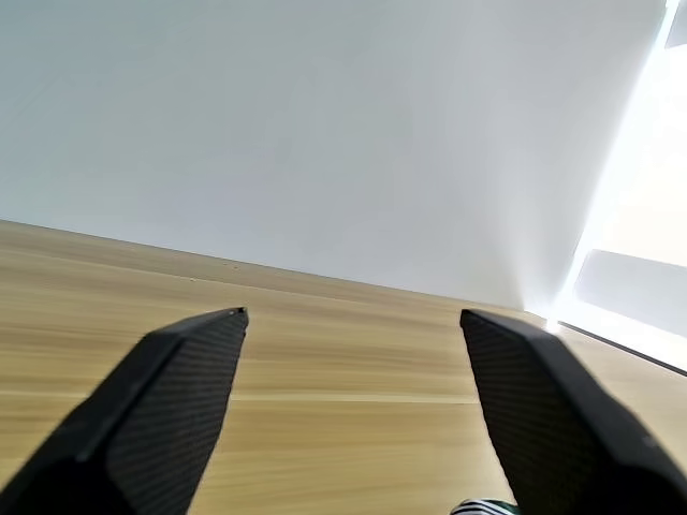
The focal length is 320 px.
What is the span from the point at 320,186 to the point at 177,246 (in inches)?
11.45

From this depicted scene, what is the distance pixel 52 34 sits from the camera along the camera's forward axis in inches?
17.39

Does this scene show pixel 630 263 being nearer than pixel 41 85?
No

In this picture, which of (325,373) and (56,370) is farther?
(325,373)

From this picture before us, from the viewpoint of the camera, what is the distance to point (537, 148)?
76.0cm

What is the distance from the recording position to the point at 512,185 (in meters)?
0.769

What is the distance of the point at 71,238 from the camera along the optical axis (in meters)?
0.503

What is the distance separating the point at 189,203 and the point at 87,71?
22.5cm

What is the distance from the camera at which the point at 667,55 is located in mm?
772

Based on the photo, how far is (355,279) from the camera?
730 millimetres

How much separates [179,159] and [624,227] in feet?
3.346

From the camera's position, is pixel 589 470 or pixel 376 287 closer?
pixel 589 470

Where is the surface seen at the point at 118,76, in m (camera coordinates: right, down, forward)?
(-0.348, -0.307, 0.488)

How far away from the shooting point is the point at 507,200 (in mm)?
776

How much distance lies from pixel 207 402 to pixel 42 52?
644 mm

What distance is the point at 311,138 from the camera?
2.014ft

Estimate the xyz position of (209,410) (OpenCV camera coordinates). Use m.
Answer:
(-0.033, 0.031, 0.078)

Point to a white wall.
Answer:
(323, 129)
